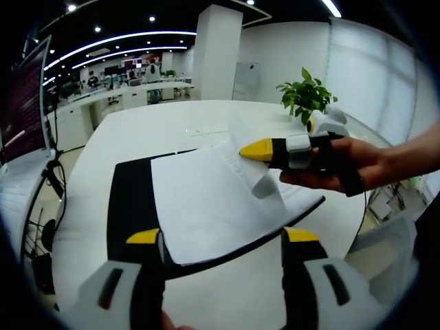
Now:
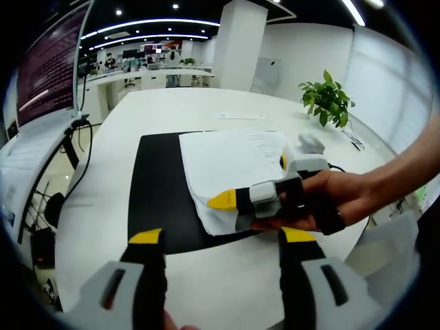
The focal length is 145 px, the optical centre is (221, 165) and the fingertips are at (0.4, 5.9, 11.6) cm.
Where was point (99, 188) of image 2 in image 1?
[81, 221]
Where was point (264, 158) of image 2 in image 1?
[235, 174]
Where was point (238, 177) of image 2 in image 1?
[205, 200]
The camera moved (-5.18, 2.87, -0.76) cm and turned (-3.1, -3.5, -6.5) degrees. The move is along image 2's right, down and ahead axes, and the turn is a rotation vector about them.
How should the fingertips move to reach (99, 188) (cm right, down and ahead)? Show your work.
In image 1: (81, 221)
Lens distortion: too large to triangulate
Depth ≈ 20.9 cm
Right of the camera ≈ -24.4 cm
Down from the camera ≈ 4.6 cm
From the fingertips = (right, down, depth) − fingertips = (-24.4, 4.6, 20.9) − (0.4, 5.9, 11.6) = (-24.8, -1.3, 9.3) cm
If I closed now, would that point be between the fingertips? no
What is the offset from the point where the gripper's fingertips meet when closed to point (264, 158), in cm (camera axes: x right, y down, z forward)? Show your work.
In image 1: (235, 174)
Lens distortion: small
With the camera's turn undone = (235, 174) rotated by (3.1, 3.5, 6.5) degrees = (243, 168)
Disparity in x = 243 − 264 = -21 px
Pixels from centre = 243 − 221 = 22 px
Depth = (focal length × move right − pixels from centre × move ahead) ÷ disparity = (145 × (-5.18) − 22 × (-0.76)) ÷ (-21) = (-751.1 − (-16.72)) ÷ (-21) = -734.38 ÷ (-21) = 35.0 cm
Right of the camera ≈ 10.6 cm
Down from the camera ≈ -1.6 cm
From the fingertips = (right, down, depth) − fingertips = (10.6, -1.6, 35.0) − (0.4, 5.9, 11.6) = (10.2, -7.5, 23.4) cm
If I closed now, would that point be between the fingertips? no
